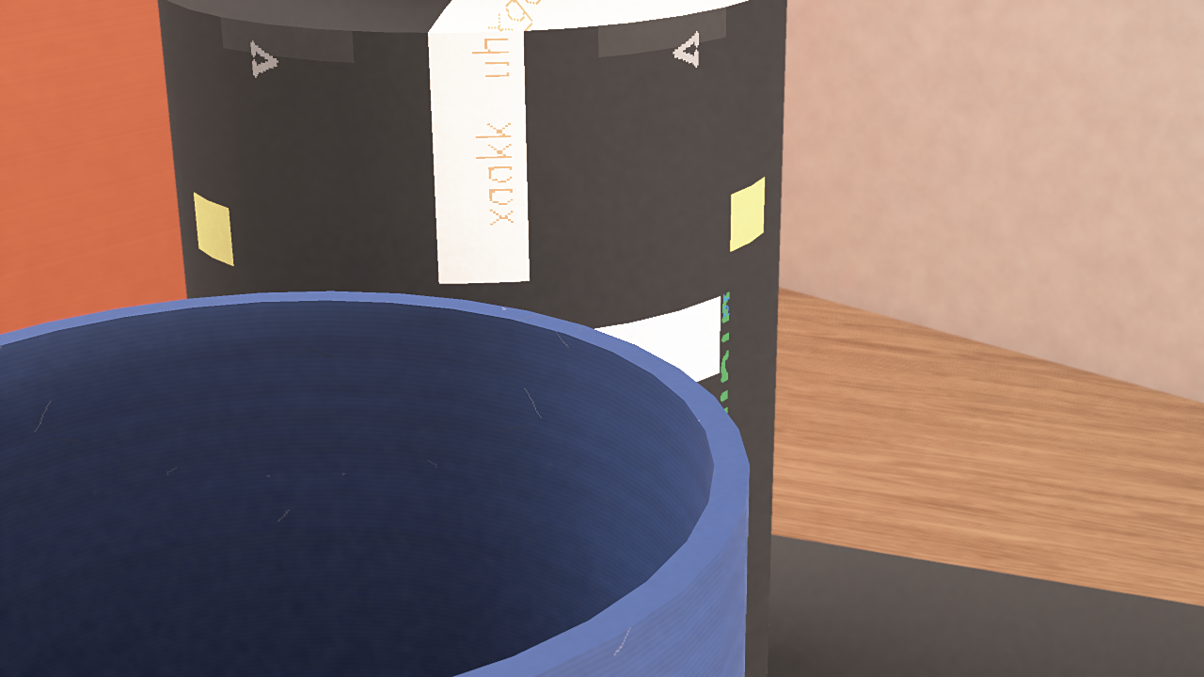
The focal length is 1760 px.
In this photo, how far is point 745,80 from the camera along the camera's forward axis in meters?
0.232

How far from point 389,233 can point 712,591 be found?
0.098 metres

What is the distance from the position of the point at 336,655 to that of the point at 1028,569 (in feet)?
10.035

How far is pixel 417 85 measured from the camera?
21.3 centimetres

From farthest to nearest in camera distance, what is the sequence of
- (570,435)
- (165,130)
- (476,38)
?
(165,130) → (476,38) → (570,435)

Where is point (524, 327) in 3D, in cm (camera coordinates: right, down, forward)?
(-0.8, -0.1, 18.2)

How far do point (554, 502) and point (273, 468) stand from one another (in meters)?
0.033

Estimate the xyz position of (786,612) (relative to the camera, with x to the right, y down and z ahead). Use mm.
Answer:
(35, 52, 333)

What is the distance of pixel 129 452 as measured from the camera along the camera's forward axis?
18.9 centimetres

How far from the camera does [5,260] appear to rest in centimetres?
371.4

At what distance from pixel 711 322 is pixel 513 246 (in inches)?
1.31

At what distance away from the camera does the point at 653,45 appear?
0.715 ft

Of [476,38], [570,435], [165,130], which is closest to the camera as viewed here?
[570,435]

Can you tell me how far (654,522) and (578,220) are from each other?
0.059m

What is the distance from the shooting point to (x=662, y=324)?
0.762ft

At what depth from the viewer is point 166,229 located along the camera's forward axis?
3998 millimetres

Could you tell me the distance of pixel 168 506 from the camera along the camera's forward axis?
0.634 feet

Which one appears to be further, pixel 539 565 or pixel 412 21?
pixel 412 21

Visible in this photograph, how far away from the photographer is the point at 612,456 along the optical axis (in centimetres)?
17.8

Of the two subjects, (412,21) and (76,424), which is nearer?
(76,424)

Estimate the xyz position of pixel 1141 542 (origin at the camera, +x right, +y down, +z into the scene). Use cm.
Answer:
(99.1, 37.4, 322.8)

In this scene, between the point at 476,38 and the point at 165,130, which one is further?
the point at 165,130

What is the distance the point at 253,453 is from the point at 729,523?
2.89 inches
